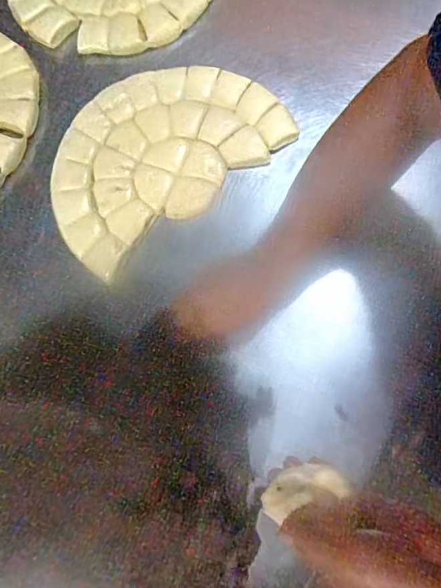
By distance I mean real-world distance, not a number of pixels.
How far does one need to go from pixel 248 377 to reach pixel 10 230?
36.4 cm

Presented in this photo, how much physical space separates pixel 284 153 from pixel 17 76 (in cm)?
39.1

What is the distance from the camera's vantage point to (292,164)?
1.879 ft

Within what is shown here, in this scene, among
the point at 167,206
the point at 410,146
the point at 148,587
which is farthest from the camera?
the point at 167,206

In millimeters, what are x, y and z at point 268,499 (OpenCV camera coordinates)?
(43, 173, 402)

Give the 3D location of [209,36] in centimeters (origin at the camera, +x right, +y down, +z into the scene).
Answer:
(-1.6, -36.8, 60.9)

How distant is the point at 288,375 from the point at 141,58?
48.5cm

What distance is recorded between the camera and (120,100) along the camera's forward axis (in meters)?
0.60

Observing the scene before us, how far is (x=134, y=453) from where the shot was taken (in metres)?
0.54

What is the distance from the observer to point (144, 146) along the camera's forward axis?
1.948 feet

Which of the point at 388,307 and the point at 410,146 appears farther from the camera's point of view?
the point at 388,307

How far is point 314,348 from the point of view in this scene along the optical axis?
0.56m

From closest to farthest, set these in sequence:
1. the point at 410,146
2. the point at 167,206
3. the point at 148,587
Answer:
the point at 410,146, the point at 148,587, the point at 167,206

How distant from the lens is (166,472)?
0.53 metres

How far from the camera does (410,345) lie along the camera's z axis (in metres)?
0.52

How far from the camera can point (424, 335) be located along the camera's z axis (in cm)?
51.6

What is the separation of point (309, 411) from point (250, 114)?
1.276 feet

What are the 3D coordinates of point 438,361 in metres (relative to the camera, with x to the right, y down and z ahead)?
(0.254, 0.077, 0.511)

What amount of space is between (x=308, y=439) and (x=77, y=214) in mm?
400

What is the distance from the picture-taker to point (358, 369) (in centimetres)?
54.4

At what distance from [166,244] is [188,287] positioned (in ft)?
0.21

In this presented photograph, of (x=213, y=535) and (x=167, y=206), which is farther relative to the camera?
(x=167, y=206)

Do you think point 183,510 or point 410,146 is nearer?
point 410,146
